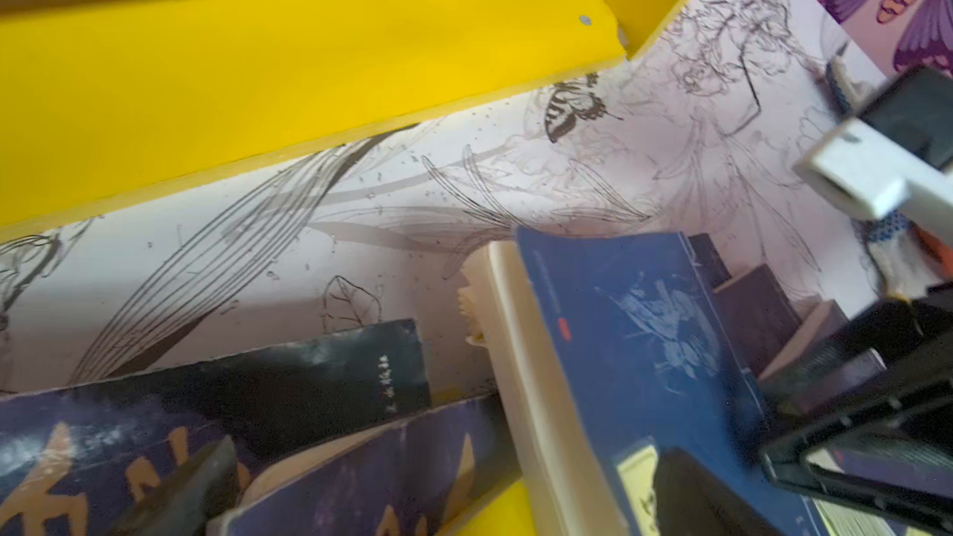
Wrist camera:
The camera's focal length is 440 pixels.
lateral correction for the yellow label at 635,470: Right.
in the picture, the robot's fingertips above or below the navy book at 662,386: Below.
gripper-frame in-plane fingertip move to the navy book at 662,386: Right 8.6 cm / down 4.1 cm.
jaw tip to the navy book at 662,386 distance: 11.3 cm.
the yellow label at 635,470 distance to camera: 14.2 cm.
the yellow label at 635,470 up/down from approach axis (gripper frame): Down 4.3 cm.
